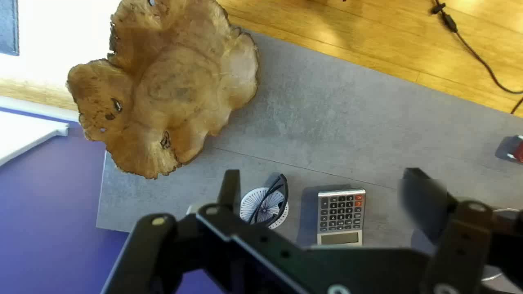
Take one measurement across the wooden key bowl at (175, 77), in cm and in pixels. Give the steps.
Real size: about 22.6 cm
Opposite edges: (110, 30), (217, 132)
Apparent size = sqrt((217 - 110)^2 + (132 - 30)^2) = 148 px
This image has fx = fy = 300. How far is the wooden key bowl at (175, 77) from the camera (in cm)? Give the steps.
Distance = focal length * real size / apparent size = 300 * 22.6 / 148 = 45.8 cm
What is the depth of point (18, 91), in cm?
92.1
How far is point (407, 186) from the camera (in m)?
0.153
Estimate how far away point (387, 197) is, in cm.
65.6
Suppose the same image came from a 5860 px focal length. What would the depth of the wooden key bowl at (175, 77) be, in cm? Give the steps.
Distance = focal length * real size / apparent size = 5860 * 22.6 / 148 = 894.8 cm
